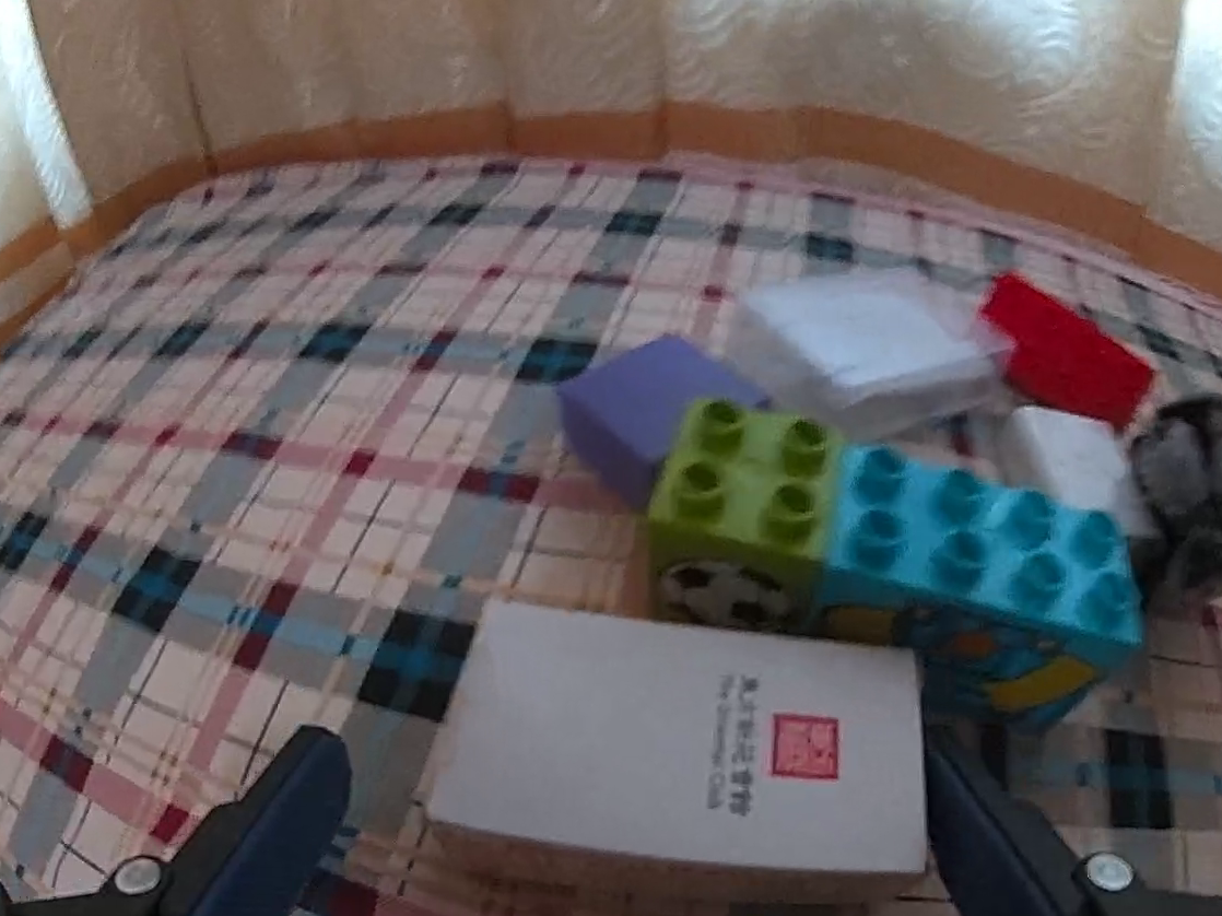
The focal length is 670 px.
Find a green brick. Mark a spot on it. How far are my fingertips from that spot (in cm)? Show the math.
Where the fingertips would meet: pixel (621, 716), depth ~ 13.1 cm
Green brick: pixel (741, 507), depth ~ 11.1 cm
Forward = object depth - fingertip depth = 11.1 - 13.1 = -2.0 cm
Right of the fingertips ~ 2.0 cm
Down from the fingertips ~ -4.1 cm
Distance = sqrt(forward**2 + right**2 + down**2) = sqrt((-2.0)**2 + 2.0**2 + (-4.1)**2) = 5.0 cm
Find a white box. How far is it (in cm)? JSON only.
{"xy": [589, 749], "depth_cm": 9.8}
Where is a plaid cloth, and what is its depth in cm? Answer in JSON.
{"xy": [237, 497], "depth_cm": 16.6}
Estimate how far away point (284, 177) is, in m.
0.333
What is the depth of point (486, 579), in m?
0.149
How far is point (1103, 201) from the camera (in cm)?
25.9
